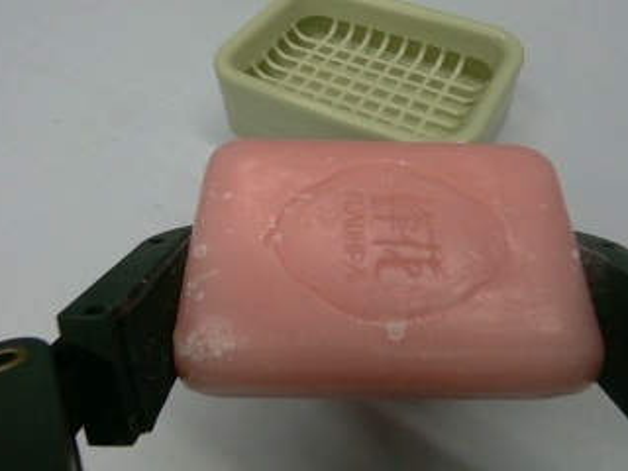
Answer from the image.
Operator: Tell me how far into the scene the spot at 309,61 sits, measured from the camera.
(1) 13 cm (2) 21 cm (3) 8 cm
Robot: 2
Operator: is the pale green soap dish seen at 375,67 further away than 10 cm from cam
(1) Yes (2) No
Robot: 1
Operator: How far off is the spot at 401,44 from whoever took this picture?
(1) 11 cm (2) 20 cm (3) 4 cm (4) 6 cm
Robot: 2
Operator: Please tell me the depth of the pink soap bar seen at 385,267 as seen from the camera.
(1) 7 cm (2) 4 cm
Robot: 1
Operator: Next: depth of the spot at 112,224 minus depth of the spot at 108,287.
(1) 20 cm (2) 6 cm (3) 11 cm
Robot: 3
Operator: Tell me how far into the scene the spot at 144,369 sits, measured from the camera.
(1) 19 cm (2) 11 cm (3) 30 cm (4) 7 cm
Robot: 4
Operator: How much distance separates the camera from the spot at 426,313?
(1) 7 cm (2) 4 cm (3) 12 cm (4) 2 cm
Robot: 1
